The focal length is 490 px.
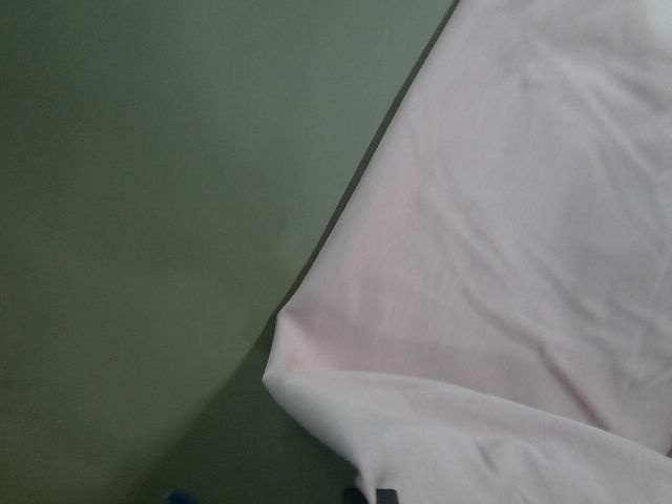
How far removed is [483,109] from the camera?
0.300 metres

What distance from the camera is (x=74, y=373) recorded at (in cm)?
26.4

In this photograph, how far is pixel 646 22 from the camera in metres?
0.316

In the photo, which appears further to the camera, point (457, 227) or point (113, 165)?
point (457, 227)

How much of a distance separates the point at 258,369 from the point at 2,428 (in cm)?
13.8

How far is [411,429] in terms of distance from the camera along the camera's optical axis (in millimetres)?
206

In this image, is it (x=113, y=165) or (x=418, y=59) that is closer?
(x=113, y=165)

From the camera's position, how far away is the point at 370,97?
11.42 inches

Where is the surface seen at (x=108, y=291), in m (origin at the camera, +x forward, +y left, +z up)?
(0.267, 0.124, -0.020)

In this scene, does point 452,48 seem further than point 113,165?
Yes

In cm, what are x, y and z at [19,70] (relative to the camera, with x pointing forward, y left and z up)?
(26.0, 17.0, 9.9)

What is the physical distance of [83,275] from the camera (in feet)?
0.869

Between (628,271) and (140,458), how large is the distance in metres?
0.316

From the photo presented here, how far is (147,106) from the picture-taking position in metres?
0.271

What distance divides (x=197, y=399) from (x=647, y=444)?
0.936 ft

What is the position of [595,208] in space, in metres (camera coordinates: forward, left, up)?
(0.311, -0.165, 0.030)

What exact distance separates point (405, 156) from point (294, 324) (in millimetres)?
119

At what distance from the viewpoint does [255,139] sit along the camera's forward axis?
280 mm

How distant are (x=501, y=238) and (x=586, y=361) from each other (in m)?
0.096

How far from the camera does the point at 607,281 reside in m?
0.312

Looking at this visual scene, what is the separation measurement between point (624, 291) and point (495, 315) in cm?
9.0
